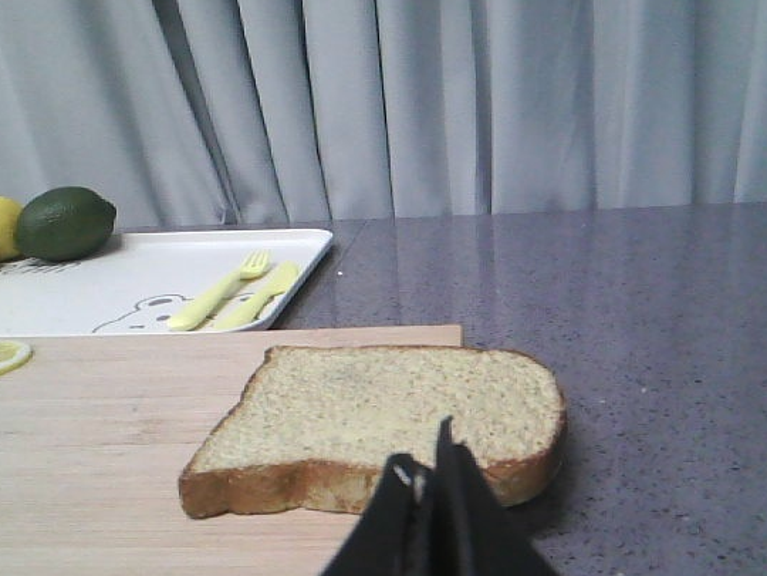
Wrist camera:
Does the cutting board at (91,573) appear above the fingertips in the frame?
no
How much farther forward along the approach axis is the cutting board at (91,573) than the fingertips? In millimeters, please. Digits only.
89
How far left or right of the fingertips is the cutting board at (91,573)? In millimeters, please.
left by 111
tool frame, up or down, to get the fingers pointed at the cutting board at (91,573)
down
